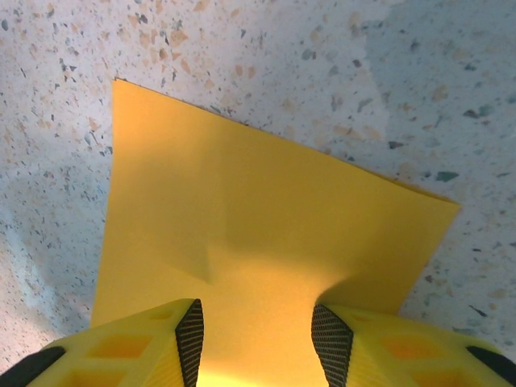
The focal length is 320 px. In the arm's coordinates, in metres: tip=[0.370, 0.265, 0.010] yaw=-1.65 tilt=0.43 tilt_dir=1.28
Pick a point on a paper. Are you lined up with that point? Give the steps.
Paper: pixel (230, 215)
Spot straight below the gripper: (268, 306)
Offset right in the picture ≈ -0.012 m
Offset up in the picture ≈ 0.028 m
Picture right, in the arm's axes = (cos(yaw), sin(yaw)) = (cos(-1.65), sin(-1.65)) = (-0.079, -0.997)
Picture up, in the arm's axes = (-sin(yaw), cos(yaw)) = (0.997, -0.079)
Move = offset right × picture right + offset up × picture up = -0.012 × (-0.079, -0.997) + 0.028 × (0.997, -0.079) = (0.029, 0.010) m
Target = tip + move = (0.370, 0.265) + (0.029, 0.010) = (0.399, 0.275) m
Length of the move = √(0.029² + 0.010²) = 0.031 m
Lined up (within 0.02 m)? 0.031 ≥ 0.02, so no
